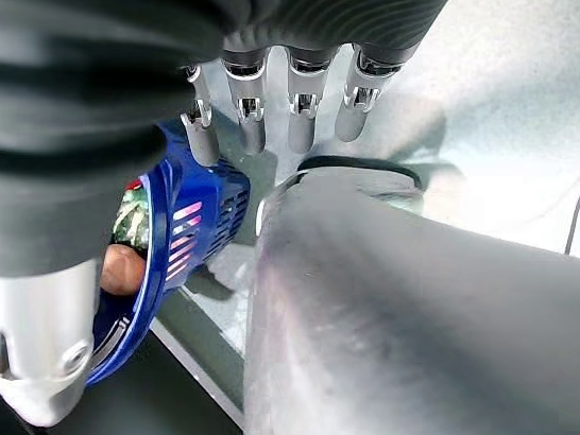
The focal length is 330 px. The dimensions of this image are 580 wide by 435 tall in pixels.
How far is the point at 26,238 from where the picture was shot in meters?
0.05

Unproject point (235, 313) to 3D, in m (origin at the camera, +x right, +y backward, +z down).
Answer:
(-0.121, -0.716, 0.209)

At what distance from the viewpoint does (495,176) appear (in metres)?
0.56

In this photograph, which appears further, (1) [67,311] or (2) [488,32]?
(2) [488,32]

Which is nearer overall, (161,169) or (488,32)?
(161,169)

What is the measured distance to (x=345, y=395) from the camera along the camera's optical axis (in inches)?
1.81

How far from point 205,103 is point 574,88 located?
602 millimetres

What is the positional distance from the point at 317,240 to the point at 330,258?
0.49 inches

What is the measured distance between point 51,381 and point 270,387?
0.135 feet

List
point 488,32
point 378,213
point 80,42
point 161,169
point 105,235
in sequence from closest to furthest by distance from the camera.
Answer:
point 80,42, point 105,235, point 378,213, point 161,169, point 488,32

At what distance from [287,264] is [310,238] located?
1.5 cm

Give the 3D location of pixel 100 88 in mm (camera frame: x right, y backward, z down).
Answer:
(-27, -47, -18)

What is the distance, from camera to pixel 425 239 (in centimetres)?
9.3

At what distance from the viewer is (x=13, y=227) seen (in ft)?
0.15

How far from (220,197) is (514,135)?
1.496 feet

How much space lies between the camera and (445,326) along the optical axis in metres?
0.06

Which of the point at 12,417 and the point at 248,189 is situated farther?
the point at 248,189

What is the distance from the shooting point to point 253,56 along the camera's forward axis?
120mm

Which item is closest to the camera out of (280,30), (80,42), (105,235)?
(80,42)

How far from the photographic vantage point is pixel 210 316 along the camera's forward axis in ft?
2.40

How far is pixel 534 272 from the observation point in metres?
0.08

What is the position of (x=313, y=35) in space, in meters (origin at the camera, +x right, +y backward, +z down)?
(0.006, -0.096, -0.050)

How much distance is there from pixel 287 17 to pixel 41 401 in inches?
3.93
